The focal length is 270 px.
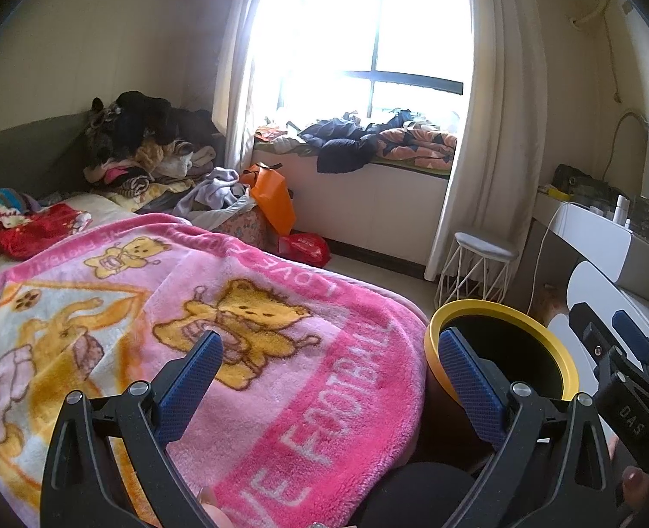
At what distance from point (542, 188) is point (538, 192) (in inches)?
1.41

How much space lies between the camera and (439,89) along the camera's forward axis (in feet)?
5.549

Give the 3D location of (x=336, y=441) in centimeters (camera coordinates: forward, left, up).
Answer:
(20.8, -1.0, -16.5)

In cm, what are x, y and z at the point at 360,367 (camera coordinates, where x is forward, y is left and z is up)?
(30.5, -4.4, -12.6)

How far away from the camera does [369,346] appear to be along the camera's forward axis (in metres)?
0.341

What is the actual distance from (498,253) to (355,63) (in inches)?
80.74

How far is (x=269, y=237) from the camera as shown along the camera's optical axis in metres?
1.684

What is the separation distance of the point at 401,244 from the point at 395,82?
1.450 m

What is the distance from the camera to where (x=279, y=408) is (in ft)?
0.769

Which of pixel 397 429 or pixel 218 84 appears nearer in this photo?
pixel 397 429

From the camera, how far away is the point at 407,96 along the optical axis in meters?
1.859

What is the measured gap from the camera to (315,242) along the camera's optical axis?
1687 millimetres

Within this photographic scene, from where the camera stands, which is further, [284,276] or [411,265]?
[411,265]

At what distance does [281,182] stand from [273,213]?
20.2cm

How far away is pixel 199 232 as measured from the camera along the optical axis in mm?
628

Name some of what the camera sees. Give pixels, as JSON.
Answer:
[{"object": "big pink blanket", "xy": [224, 332]}]

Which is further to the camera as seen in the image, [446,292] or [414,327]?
[446,292]

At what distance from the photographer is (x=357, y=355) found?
322 mm
